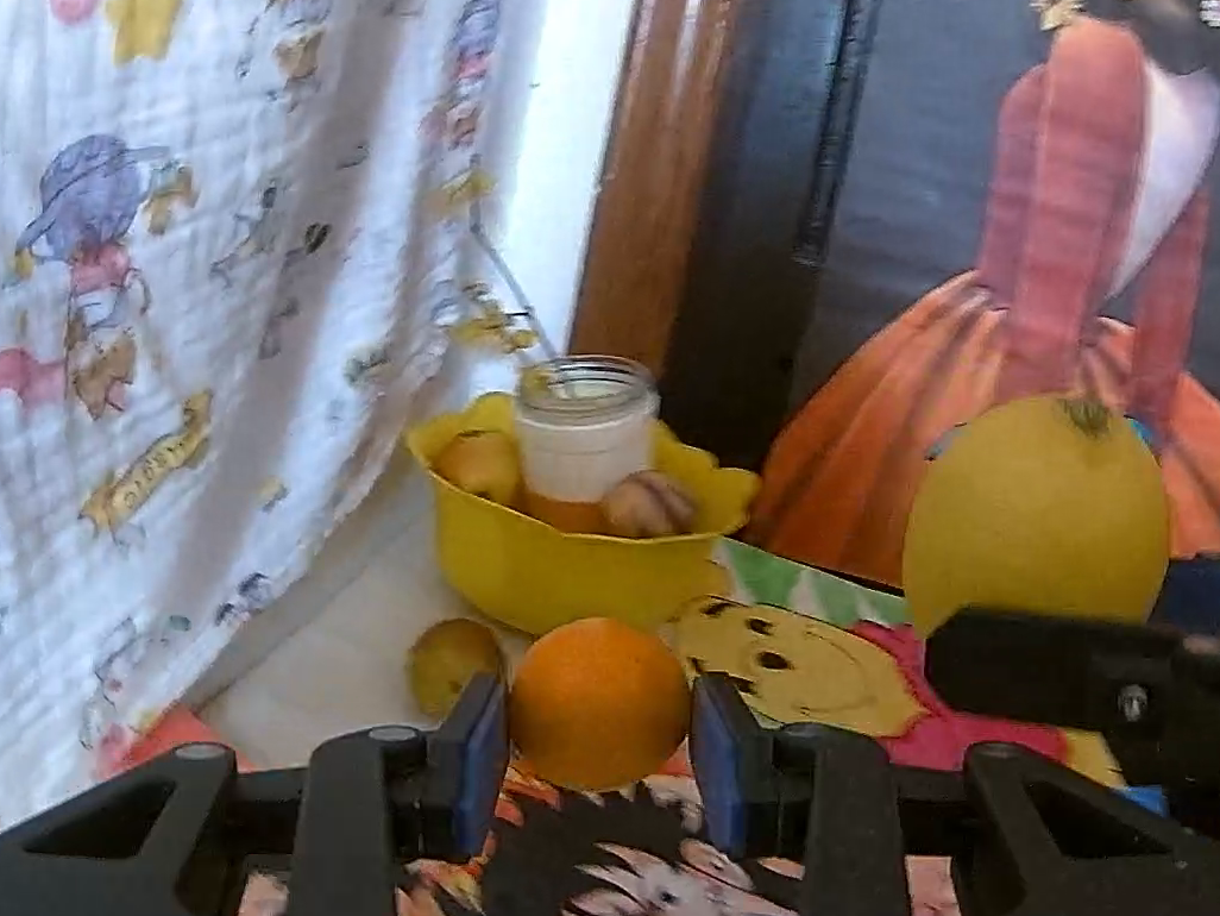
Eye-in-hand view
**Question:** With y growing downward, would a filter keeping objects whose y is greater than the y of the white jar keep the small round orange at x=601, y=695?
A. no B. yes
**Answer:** B. yes

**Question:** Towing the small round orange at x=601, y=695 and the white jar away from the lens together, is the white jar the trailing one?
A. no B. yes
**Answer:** A. no

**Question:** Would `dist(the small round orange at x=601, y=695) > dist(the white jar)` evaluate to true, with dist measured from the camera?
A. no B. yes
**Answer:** A. no

